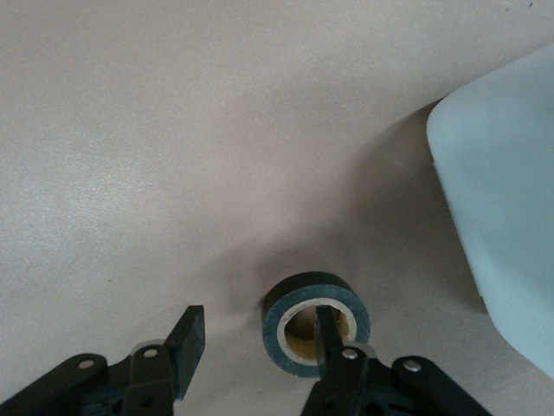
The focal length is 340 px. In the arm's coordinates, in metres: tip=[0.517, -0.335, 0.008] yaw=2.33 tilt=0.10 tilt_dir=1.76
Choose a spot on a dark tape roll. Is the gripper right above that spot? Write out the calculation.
Dark tape roll: pixel (286, 303)
Where the gripper would land: (258, 338)
Error right in the picture ≈ 0.014 m
Error up in the picture ≈ 0.019 m
Picture right, in the arm's axes = (cos(yaw), sin(yaw)) = (cos(2.33), sin(2.33)) = (-0.688, 0.725)
Picture up, in the arm's axes = (-sin(yaw), cos(yaw)) = (-0.725, -0.688)
Move = error right × picture right + error up × picture up = 0.014 × (-0.688, 0.725) + 0.019 × (-0.725, -0.688) = (-0.023, -0.003) m
Target = tip + move = (0.517, -0.335) + (-0.023, -0.003) = (0.494, -0.338) m
Length of the move = √((-0.023)² + (-0.003)²) = 0.023 m
Lined up (within 0.02 m)? 0.023 ≥ 0.02, so no
